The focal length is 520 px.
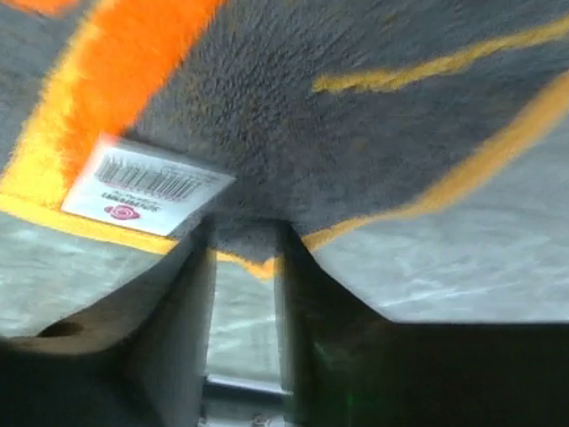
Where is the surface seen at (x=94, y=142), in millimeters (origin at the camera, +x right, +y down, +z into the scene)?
(-44, -16, 116)

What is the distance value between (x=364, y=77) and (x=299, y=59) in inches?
0.53

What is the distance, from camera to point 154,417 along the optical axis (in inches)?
3.14

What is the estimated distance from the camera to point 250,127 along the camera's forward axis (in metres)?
0.111

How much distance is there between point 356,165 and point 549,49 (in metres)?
0.048

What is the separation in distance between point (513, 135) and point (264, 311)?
0.434 ft

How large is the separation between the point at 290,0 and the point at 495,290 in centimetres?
15.5

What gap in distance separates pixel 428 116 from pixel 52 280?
0.148 meters

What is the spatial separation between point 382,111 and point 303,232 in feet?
0.190

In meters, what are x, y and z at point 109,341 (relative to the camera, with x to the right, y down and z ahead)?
(-0.023, 0.017, 0.068)

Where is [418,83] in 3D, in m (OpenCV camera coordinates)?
(0.026, -0.025, 0.101)

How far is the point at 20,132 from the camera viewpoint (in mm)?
112

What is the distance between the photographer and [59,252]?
0.170 meters

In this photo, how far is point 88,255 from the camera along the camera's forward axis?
171 millimetres

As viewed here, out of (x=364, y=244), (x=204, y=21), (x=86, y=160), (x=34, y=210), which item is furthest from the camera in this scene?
(x=364, y=244)

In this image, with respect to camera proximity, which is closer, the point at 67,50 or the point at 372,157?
the point at 67,50

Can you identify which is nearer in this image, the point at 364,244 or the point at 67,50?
the point at 67,50

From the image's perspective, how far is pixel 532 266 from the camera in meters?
0.182

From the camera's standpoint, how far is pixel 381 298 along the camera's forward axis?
0.207 meters

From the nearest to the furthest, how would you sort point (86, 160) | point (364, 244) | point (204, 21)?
point (204, 21)
point (86, 160)
point (364, 244)

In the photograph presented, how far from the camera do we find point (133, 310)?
0.280 feet

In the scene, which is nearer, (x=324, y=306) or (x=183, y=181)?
(x=324, y=306)

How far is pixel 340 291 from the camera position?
0.315 feet
